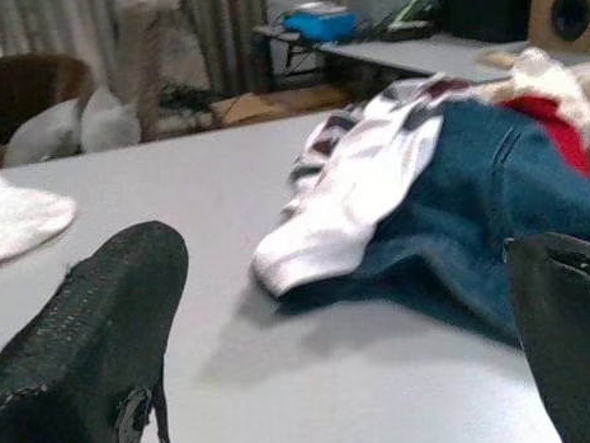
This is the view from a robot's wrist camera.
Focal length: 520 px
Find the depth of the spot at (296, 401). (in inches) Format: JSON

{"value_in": 11.2}

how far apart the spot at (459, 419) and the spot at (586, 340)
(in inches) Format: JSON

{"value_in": 8.2}

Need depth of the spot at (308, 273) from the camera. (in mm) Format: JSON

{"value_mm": 314}

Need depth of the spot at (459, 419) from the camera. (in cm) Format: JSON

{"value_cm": 26.0}

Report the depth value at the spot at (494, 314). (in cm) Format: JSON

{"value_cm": 30.1}

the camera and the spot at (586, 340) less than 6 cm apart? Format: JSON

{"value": false}

